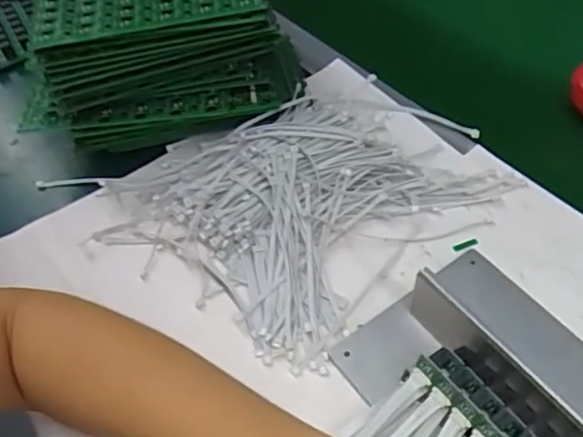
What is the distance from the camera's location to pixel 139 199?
488 millimetres

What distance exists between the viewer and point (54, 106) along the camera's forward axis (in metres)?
0.49

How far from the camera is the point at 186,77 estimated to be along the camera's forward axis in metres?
0.48

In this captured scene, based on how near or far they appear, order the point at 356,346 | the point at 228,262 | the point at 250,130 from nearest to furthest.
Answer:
1. the point at 356,346
2. the point at 228,262
3. the point at 250,130

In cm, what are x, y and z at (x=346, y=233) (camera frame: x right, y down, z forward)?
(4.4, 1.2, 44.7)

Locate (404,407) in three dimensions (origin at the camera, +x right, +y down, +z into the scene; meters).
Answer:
(0.068, 0.113, 0.330)

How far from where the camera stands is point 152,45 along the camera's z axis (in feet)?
1.49

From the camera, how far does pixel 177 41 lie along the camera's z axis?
1.481ft

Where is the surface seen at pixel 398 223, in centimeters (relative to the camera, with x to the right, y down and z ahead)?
(8.5, 0.5, 45.0)

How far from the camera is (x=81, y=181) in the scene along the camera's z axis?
0.52 metres

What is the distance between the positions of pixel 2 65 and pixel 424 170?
463 mm

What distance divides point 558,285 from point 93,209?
1.250 feet

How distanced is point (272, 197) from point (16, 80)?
0.35 metres

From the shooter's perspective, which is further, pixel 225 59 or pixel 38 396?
pixel 225 59

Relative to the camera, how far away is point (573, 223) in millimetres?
437

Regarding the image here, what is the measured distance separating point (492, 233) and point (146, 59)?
1.006 feet

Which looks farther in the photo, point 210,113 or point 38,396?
point 210,113

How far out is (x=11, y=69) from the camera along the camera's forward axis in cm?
62.1

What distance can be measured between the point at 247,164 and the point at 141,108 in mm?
107

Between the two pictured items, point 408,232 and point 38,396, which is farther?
point 408,232

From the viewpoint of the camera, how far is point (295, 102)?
1.659 feet

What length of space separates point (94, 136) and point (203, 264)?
15.7 centimetres

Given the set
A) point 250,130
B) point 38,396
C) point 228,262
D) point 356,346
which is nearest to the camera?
point 38,396
